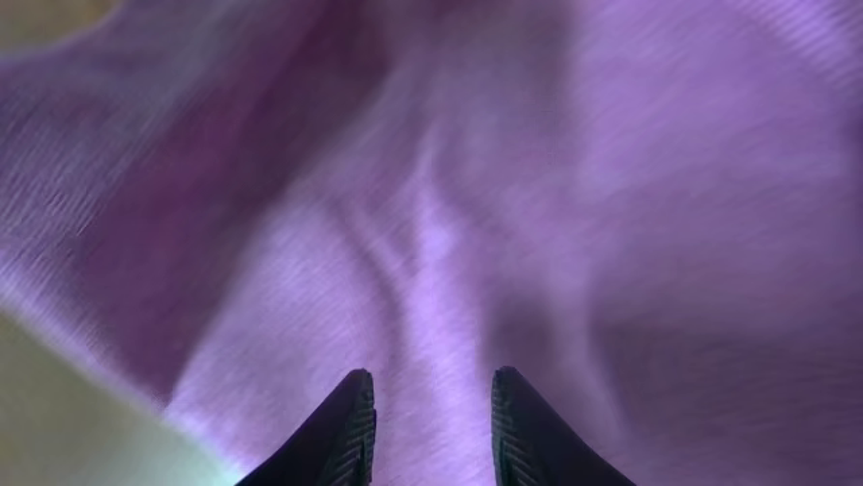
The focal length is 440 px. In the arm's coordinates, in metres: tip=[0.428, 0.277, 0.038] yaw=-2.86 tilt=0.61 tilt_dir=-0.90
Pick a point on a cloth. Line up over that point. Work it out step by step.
Cloth: pixel (426, 191)
Going straight down, the gripper lands at: (464, 370)
Error right in the picture ≈ -0.012 m
Error up in the picture ≈ 0.058 m
Picture right, in the arm's axes = (cos(yaw), sin(yaw)) = (cos(-2.86), sin(-2.86)) = (-0.961, -0.278)
Picture up, in the arm's axes = (-sin(yaw), cos(yaw)) = (0.278, -0.961)
Move = error right × picture right + error up × picture up = -0.012 × (-0.961, -0.278) + 0.058 × (0.278, -0.961) = (0.028, -0.052) m
Target = tip + move = (0.428, 0.277) + (0.028, -0.052) = (0.456, 0.225) m
Distance to move = √(0.028² + (-0.052)²) = 0.059 m
Lined up before moving (within 0.02 m)? 0.059 ≥ 0.02, so no
